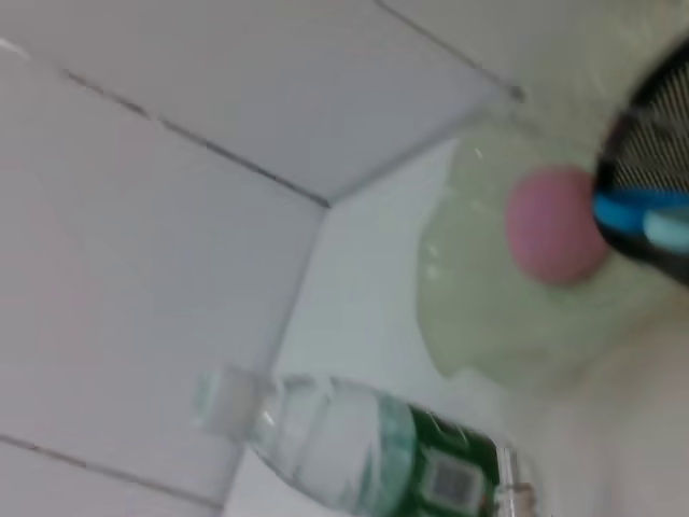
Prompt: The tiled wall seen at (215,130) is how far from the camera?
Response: Approx. 31.5 inches

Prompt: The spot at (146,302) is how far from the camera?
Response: Approx. 31.3 inches

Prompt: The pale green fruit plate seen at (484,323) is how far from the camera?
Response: Approx. 15.5 inches

